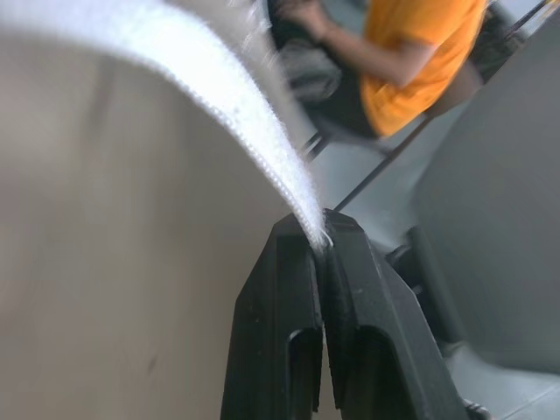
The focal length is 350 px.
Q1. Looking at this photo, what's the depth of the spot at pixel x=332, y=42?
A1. 890 mm

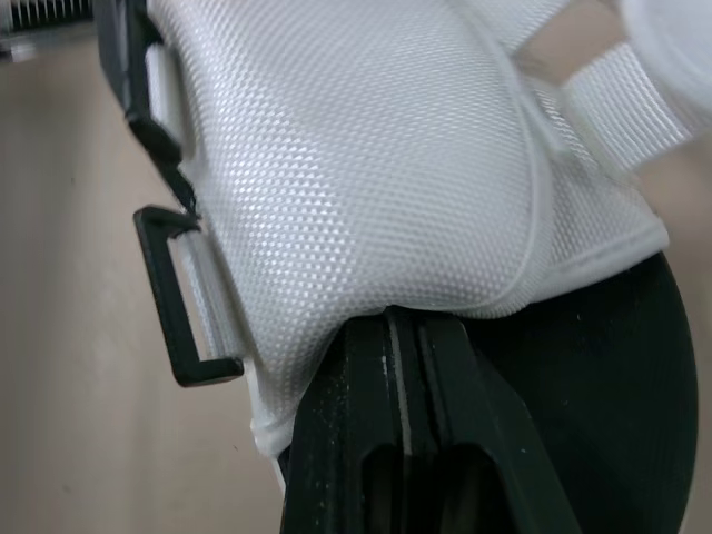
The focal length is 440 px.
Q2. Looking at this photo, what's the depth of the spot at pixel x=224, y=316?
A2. 81 mm

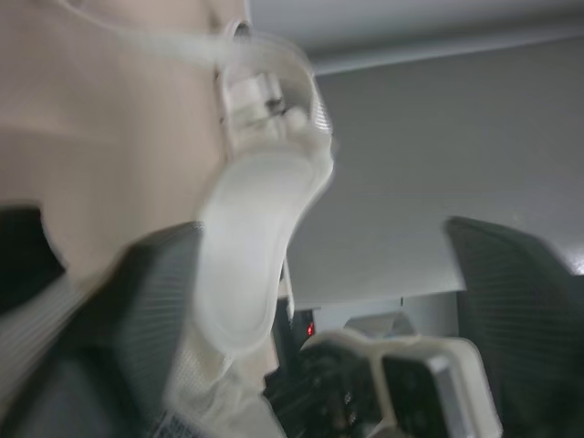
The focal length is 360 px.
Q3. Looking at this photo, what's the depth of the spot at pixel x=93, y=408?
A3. 62 mm

